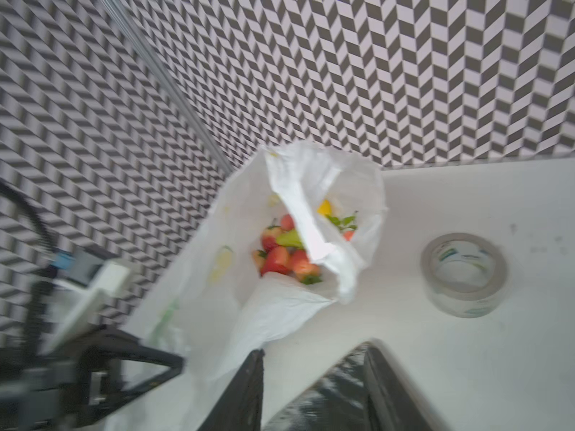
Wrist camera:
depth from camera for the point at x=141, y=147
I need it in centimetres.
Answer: 70.5
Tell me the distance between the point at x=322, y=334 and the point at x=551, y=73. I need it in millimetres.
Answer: 506
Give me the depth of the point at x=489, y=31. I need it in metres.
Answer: 0.359
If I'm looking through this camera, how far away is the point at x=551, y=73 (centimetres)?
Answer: 36.1
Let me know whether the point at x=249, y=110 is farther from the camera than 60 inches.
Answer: No.
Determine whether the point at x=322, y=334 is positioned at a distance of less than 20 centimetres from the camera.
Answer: No.
